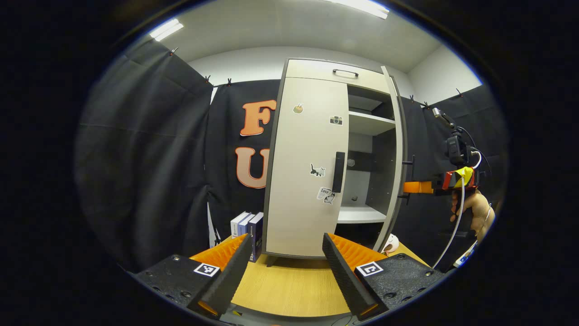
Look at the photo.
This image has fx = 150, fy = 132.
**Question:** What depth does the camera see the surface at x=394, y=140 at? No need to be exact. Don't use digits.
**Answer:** Fifty-four centimetres

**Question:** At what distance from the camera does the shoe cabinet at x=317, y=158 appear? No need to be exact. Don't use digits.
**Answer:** Fifty centimetres

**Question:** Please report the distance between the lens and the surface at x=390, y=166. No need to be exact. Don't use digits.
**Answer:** Fifty-seven centimetres

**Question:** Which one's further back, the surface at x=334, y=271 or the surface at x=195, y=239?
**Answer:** The surface at x=195, y=239

